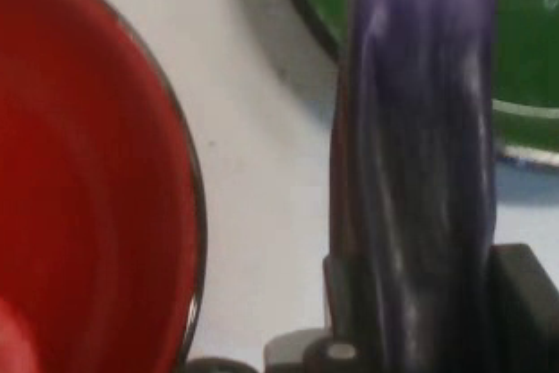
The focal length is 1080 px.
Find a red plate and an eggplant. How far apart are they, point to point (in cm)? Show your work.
Red plate: pixel (79, 219), depth ≈ 37.8 cm
Eggplant: pixel (414, 147), depth ≈ 17.7 cm
Gap across the image ≈ 8.8 cm
Depth gap = 37.8 - 17.7 = 20.1 cm
Total distance = sqrt(gap across the image^2 + depth gap^2) = sqrt(8.8^2 + 20.1^2) = 21.9 cm
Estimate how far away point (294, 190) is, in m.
0.39
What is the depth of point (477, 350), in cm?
17.0
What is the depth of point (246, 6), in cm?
42.1
